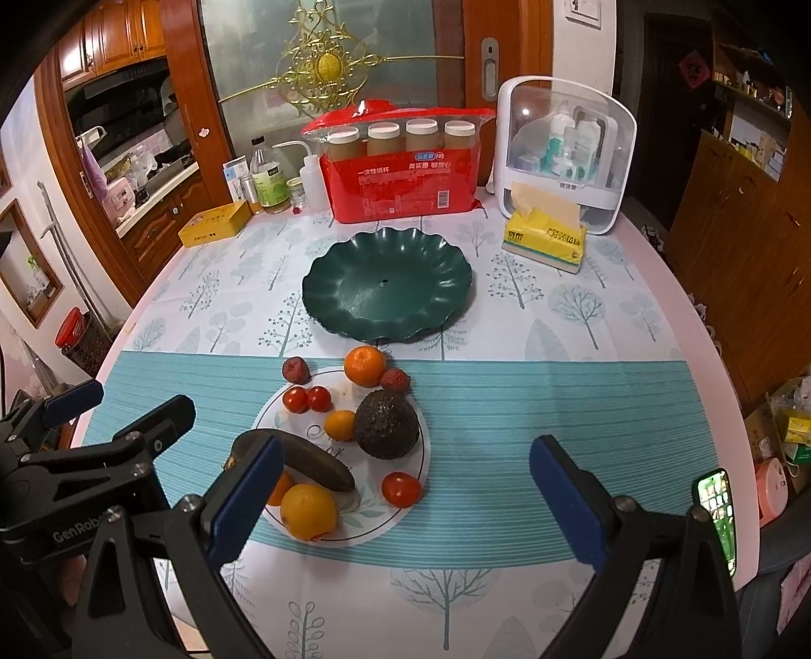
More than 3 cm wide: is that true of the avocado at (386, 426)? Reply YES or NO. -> YES
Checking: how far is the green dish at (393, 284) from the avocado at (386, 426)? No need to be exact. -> 24 cm
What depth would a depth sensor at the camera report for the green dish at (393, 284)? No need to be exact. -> 44 cm
